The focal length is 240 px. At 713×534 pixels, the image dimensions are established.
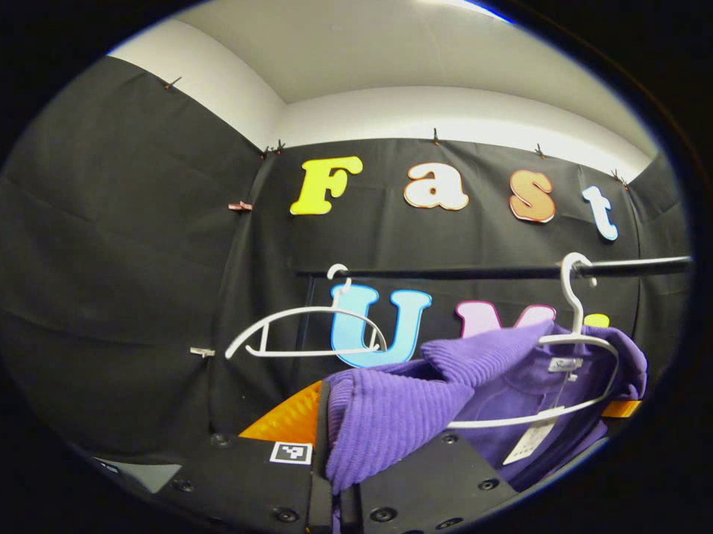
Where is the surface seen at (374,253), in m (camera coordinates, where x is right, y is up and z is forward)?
(0.061, 0.051, 0.779)

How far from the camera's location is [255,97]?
1.45 m

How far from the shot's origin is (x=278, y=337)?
0.80m

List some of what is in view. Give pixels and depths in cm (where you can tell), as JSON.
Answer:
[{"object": "paper tag", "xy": [530, 441]}, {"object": "empty white hanger", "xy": [304, 334]}, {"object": "purple ribbed garment", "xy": [394, 415]}, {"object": "black rail", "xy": [490, 272], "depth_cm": 24.2}]

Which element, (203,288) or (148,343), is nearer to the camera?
(148,343)

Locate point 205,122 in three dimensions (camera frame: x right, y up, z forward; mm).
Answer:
(-655, 756, 716)

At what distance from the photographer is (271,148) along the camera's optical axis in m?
1.17

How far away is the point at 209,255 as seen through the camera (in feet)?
2.67

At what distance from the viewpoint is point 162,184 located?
0.58 m

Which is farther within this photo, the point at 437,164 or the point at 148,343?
the point at 437,164

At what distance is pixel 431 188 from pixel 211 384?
4.038ft

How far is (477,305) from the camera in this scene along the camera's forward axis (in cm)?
63.2

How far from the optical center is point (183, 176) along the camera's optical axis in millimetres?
673

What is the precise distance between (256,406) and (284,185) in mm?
1110

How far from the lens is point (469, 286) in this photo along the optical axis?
65.7 centimetres

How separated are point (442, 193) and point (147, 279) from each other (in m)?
1.07

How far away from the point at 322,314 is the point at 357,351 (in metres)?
0.30

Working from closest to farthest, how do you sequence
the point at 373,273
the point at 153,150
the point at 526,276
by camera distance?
the point at 526,276 → the point at 373,273 → the point at 153,150
